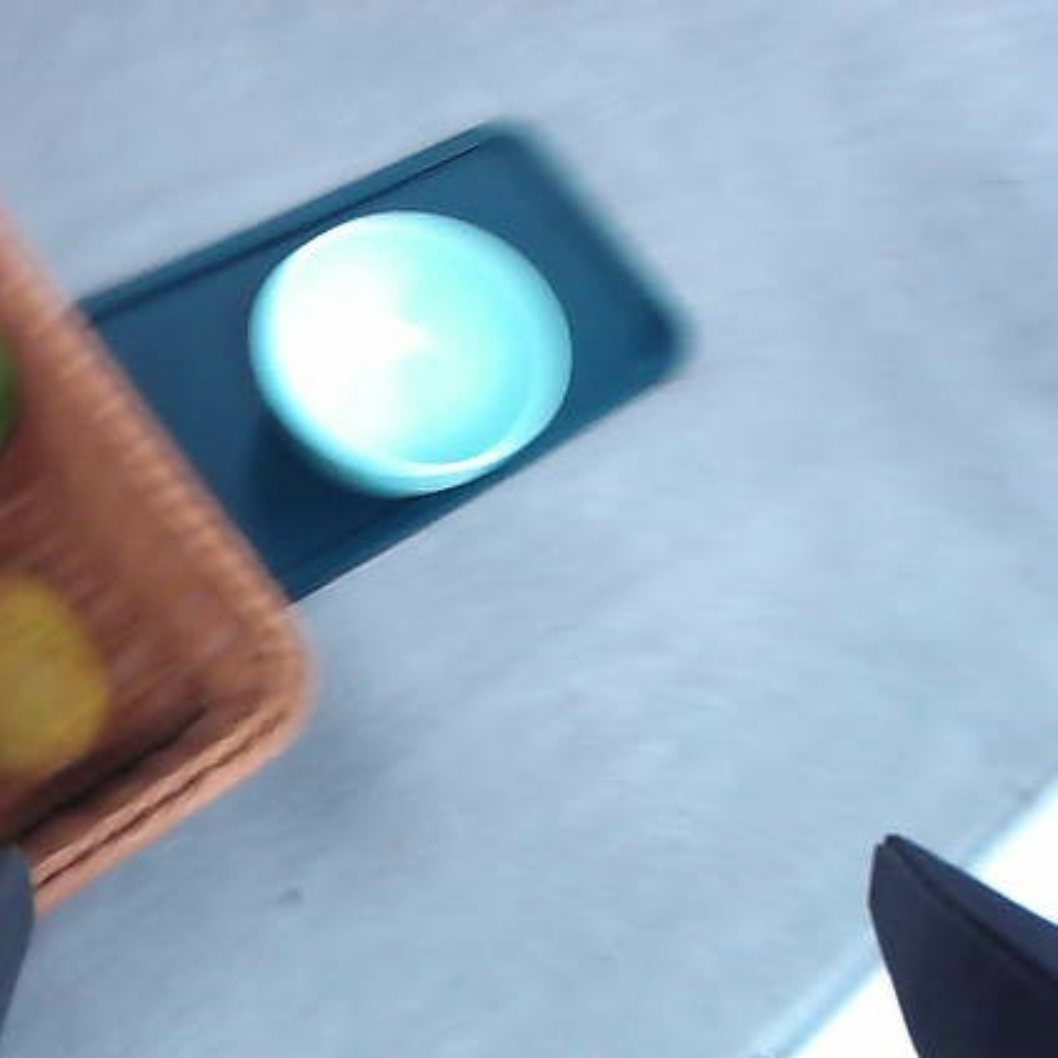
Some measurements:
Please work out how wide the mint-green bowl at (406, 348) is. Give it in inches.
4.7 in
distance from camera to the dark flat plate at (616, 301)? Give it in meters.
0.557 m
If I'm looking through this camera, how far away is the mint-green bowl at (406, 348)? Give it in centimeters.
50.8 cm
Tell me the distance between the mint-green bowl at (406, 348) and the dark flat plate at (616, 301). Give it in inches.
4.6 in
